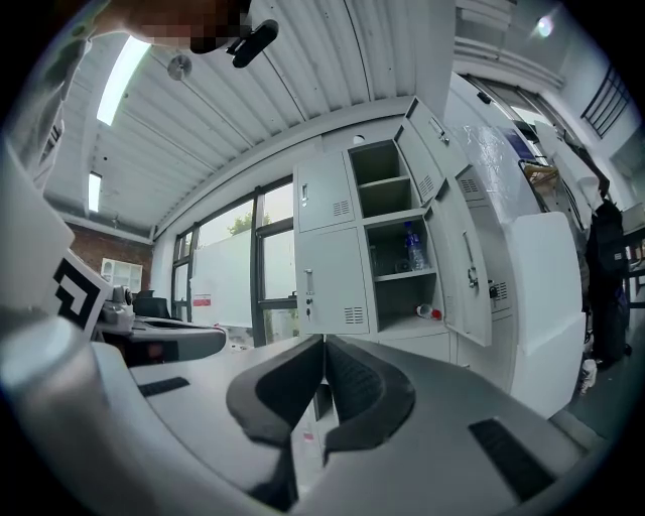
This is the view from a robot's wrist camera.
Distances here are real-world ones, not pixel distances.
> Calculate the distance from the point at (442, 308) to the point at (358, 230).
Roughly 0.44 m
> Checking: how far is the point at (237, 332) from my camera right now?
Roughly 1.70 m
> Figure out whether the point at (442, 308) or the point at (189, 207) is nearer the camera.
The point at (442, 308)
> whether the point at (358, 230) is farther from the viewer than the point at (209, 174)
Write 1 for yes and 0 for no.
0
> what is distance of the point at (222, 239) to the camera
Roughly 2.10 m
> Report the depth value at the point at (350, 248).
Roughly 0.61 m
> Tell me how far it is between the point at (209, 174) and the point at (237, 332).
Roughly 2.33 m
